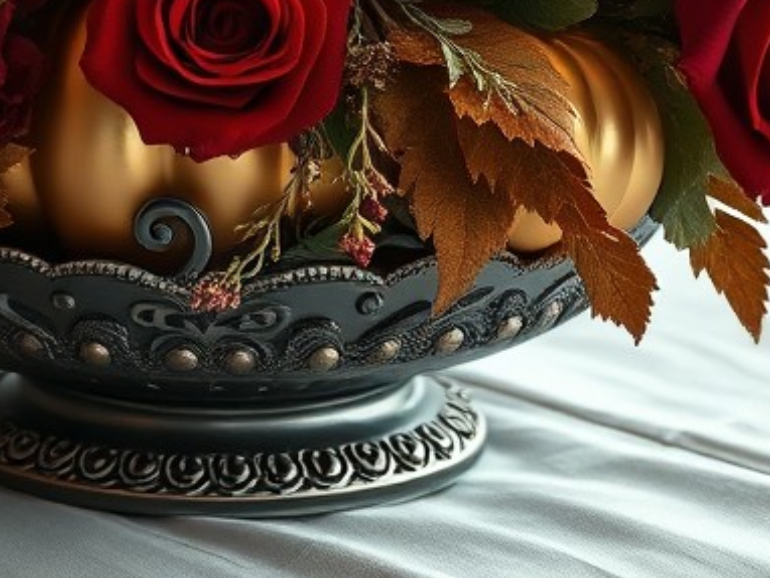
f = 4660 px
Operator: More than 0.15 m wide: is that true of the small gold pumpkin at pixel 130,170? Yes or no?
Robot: No.
